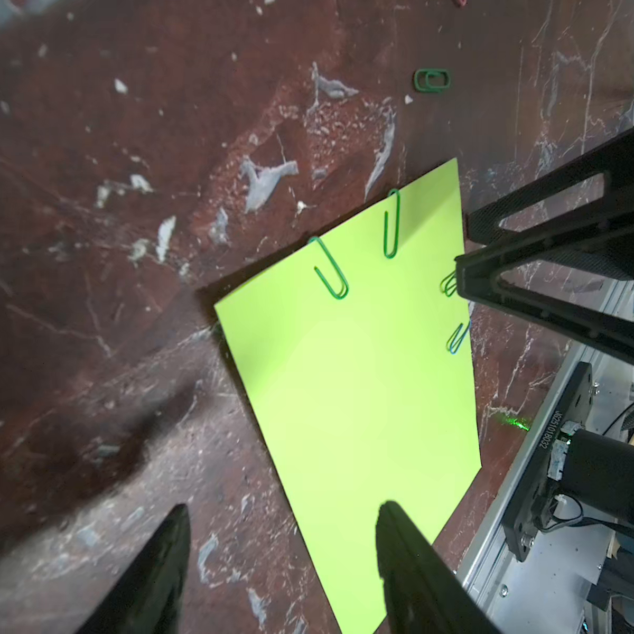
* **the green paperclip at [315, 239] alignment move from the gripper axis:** right by 0 inches, up by 2 inches
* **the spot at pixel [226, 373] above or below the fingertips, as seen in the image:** above
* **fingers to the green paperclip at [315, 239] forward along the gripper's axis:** 3 inches
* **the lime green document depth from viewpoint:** 6 inches
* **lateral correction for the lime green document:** right
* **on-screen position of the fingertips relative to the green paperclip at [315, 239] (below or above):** below
